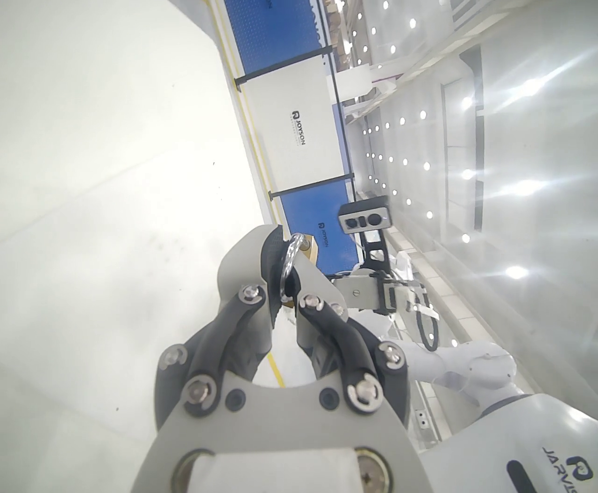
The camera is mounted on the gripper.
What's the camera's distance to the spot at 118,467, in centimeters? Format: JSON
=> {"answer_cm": 16.5}
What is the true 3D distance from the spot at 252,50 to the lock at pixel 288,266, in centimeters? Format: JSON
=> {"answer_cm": 302.9}
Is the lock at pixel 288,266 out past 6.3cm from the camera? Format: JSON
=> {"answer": true}
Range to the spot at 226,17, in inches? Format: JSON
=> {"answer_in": 85.0}
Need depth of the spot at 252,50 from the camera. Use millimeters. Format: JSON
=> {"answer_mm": 2271}
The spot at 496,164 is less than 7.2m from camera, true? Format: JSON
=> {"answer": true}
